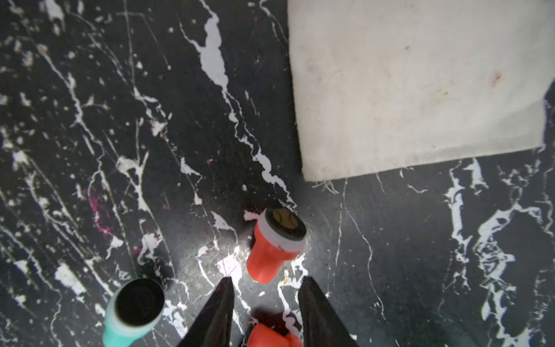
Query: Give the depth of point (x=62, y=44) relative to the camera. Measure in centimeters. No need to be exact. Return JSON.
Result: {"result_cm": 9}
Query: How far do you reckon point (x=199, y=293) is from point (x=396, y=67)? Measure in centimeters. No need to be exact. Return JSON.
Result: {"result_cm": 16}
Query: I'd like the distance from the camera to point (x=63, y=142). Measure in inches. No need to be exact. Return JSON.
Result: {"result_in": 4}
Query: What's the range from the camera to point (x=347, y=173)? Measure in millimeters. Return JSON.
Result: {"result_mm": 101}
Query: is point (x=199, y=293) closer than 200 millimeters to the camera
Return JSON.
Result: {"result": true}
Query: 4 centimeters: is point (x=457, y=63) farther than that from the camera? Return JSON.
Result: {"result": true}
